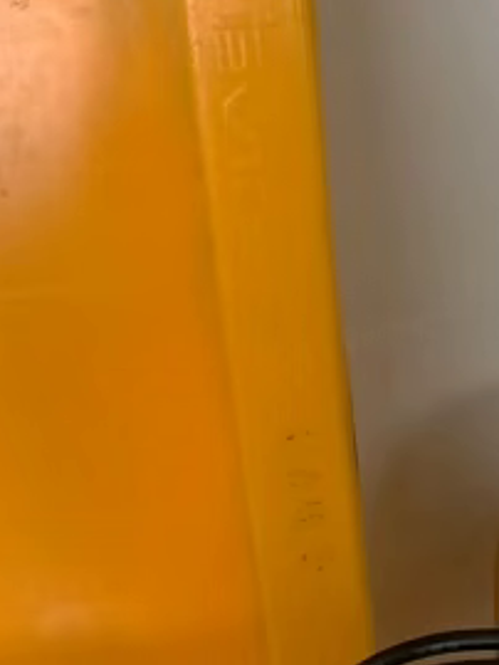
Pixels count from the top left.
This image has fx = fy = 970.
<question>which is nearer, point (169, 584) or point (250, 129)</question>
<answer>Point (250, 129).</answer>
<question>How far apart, point to point, are point (285, 288) and point (75, 297)? Answer in metres.</question>
<answer>0.079 m.</answer>
<question>Would you say point (268, 463) sits under 0.3 m away from the camera?</question>
<answer>Yes.</answer>
<question>Which is farther out, point (248, 119) or point (75, 297)?</question>
<answer>Point (75, 297).</answer>
